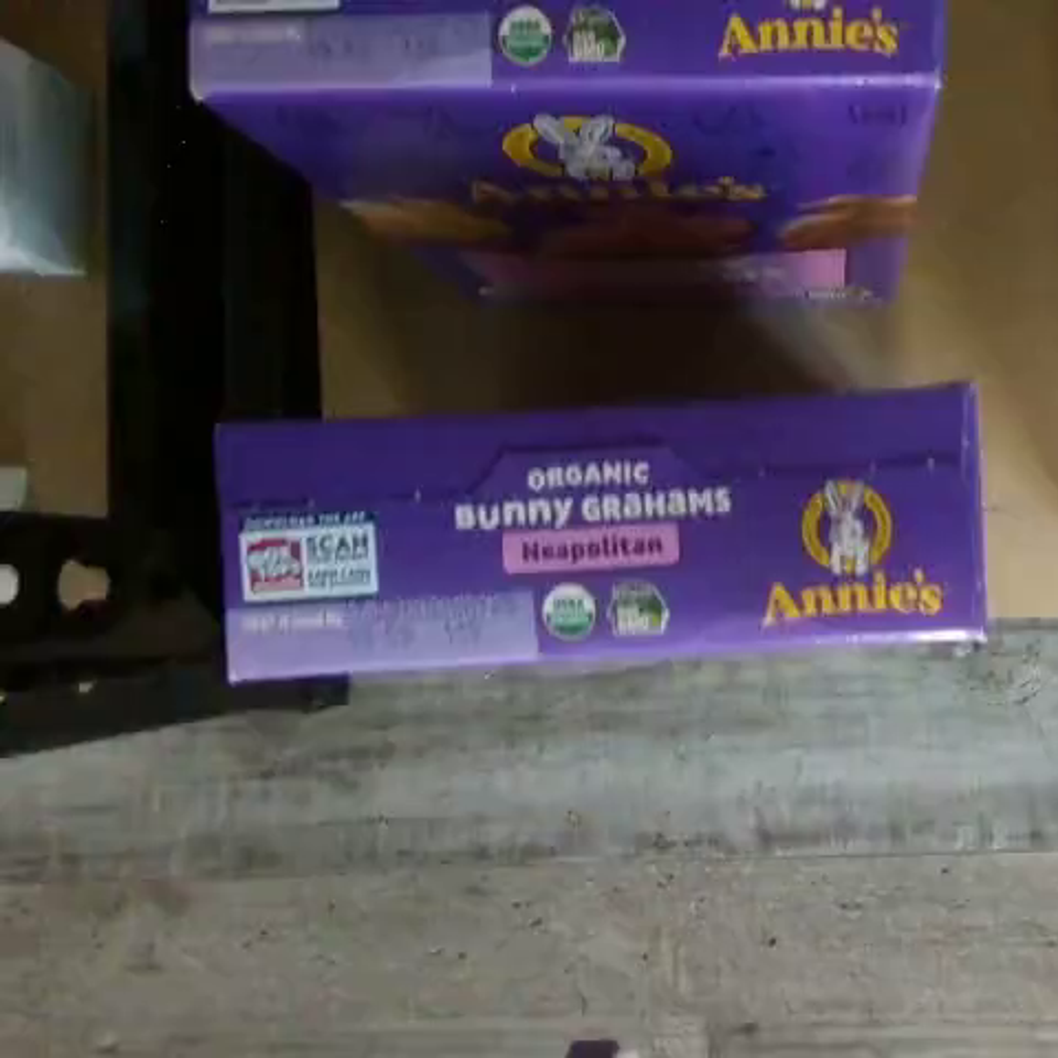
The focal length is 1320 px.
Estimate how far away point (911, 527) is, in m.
0.23
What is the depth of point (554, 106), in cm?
24.5
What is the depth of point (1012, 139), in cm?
42.9
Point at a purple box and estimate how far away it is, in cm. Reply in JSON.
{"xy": [560, 144], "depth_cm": 26.4}
